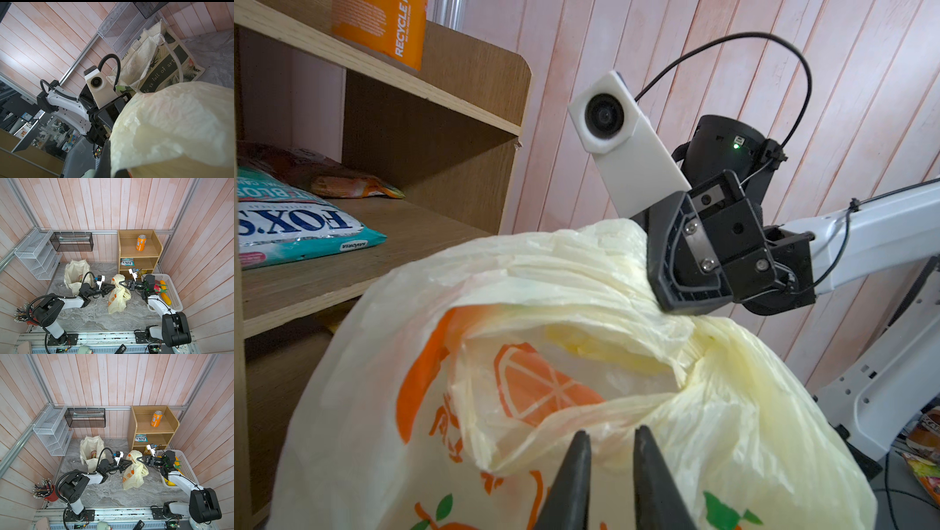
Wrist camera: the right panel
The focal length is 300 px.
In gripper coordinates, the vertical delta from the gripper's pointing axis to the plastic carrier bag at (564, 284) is 3.5 centimetres up.
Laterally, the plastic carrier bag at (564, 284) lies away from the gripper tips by 1.6 centimetres to the left.
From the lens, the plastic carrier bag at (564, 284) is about 11.0 centimetres away.
